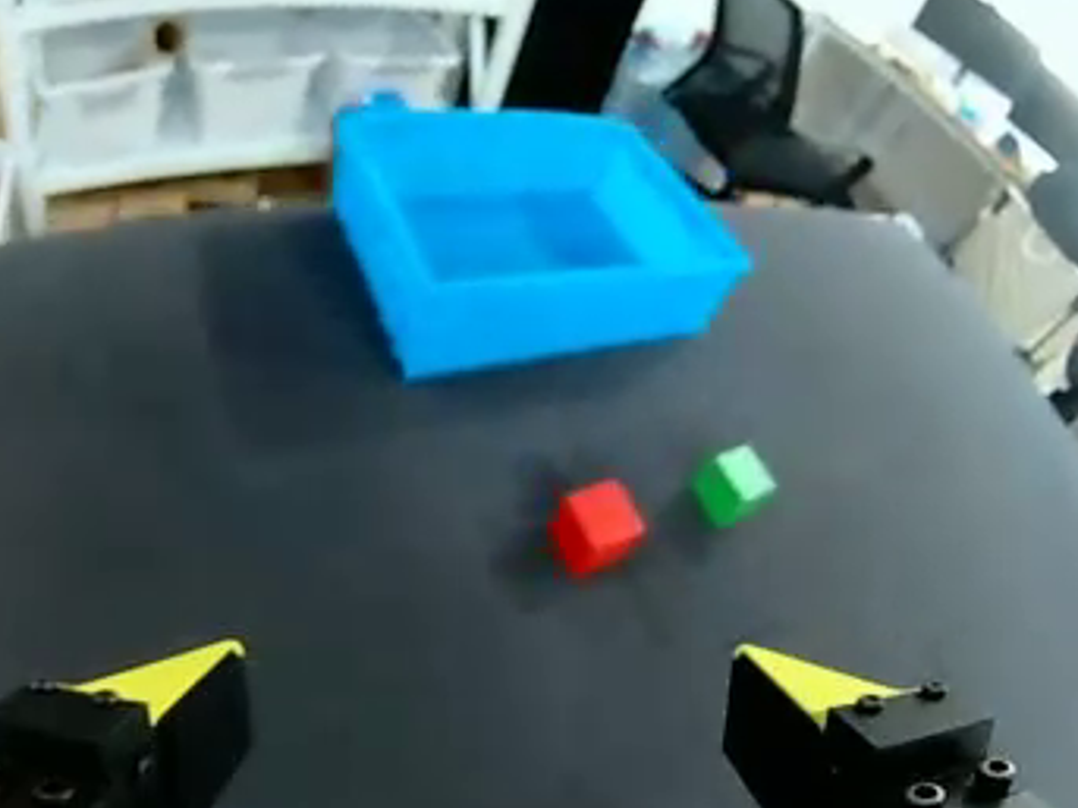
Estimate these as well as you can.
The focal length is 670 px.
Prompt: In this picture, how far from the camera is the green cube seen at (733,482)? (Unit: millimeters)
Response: Somewhere near 338 mm.

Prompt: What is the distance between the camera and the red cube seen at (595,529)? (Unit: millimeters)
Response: It's roughly 297 mm from the lens.

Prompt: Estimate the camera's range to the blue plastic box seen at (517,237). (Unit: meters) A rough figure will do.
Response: Estimated at 0.45 m.

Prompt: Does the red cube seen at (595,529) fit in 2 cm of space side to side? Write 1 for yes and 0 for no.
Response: 0

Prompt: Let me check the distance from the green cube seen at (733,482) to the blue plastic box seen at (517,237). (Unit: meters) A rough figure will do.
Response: Around 0.23 m.

